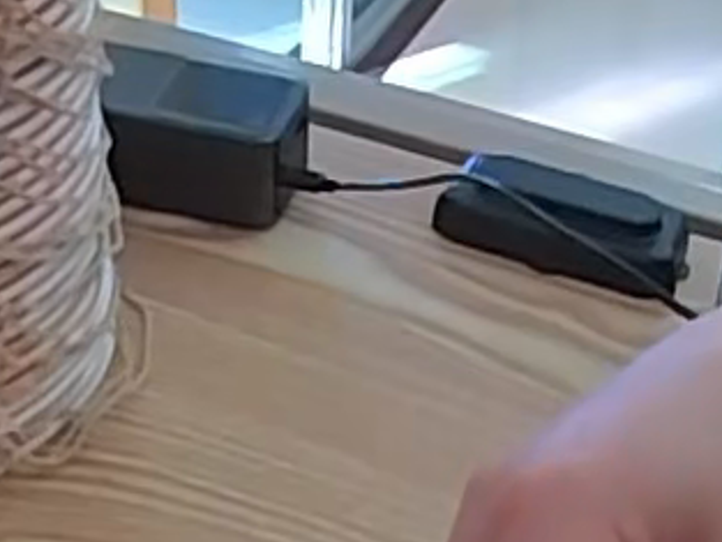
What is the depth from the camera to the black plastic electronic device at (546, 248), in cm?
61.2
